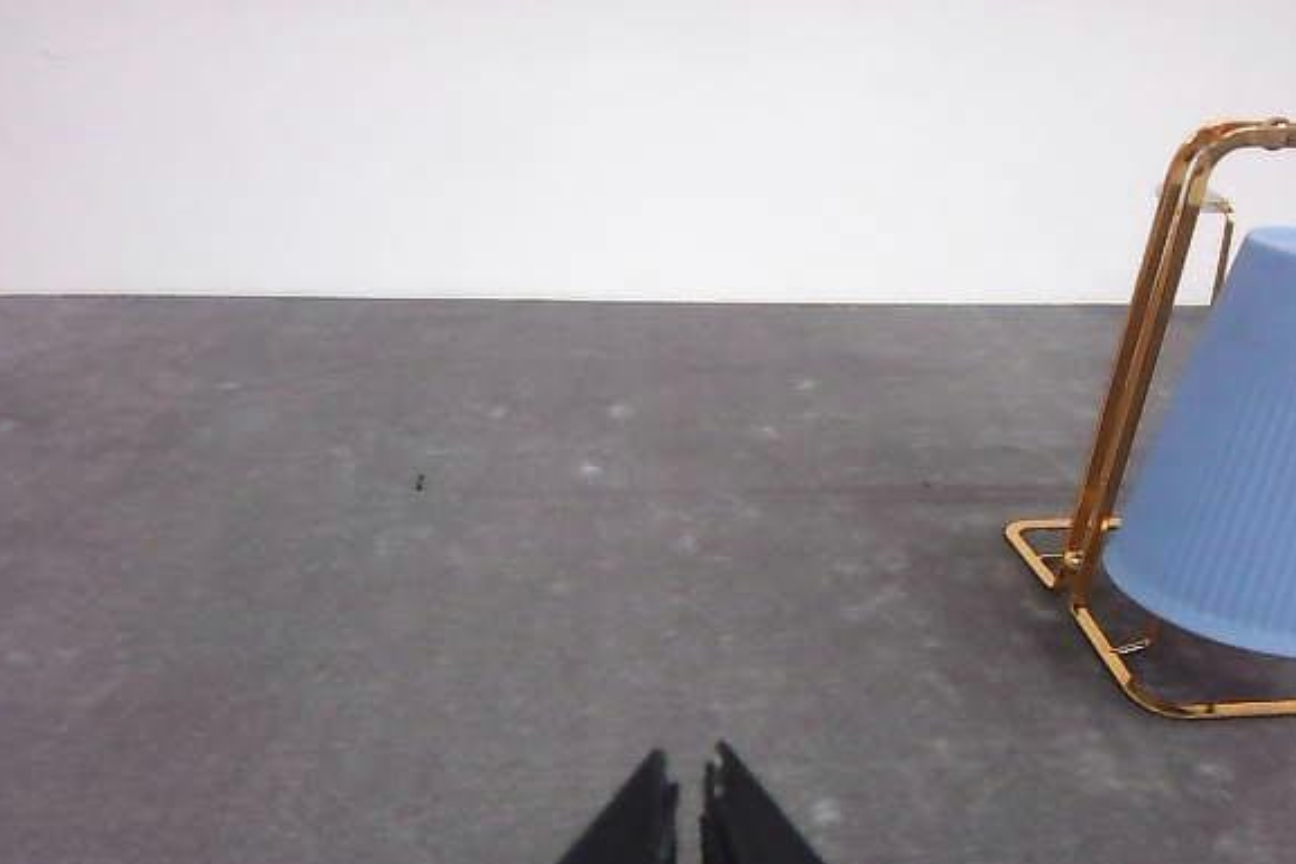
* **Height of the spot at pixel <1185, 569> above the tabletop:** 6 cm
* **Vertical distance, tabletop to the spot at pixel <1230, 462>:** 9 cm
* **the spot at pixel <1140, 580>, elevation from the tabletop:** 5 cm
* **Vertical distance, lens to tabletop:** 21 cm
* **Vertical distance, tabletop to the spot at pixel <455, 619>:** 0 cm
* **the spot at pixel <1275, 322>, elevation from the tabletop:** 13 cm
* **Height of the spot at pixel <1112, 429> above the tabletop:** 7 cm
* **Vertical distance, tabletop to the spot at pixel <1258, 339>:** 13 cm
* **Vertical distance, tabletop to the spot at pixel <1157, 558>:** 6 cm
